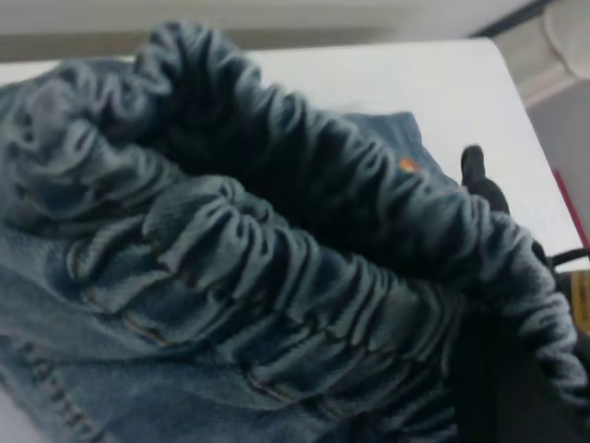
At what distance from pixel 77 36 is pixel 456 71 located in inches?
16.44

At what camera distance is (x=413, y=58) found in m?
0.590

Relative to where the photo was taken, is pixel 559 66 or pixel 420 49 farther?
pixel 559 66

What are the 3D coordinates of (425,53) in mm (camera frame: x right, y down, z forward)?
(134, -187, 611)

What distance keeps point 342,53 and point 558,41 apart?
1.647 ft

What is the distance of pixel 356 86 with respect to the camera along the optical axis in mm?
501

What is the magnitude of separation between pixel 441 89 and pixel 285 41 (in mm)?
176

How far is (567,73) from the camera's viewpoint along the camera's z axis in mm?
877

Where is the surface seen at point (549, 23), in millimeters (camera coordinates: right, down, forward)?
(364, -299, 834)

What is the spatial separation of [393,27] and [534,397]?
628 mm

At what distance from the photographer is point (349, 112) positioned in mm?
483

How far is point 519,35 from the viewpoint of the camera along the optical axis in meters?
0.860

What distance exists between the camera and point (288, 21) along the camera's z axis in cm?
54.0

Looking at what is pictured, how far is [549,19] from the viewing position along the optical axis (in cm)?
83.1

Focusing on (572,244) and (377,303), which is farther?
(572,244)

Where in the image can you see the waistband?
(305, 268)

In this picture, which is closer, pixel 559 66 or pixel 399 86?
pixel 399 86

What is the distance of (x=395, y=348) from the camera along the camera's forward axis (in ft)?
0.371
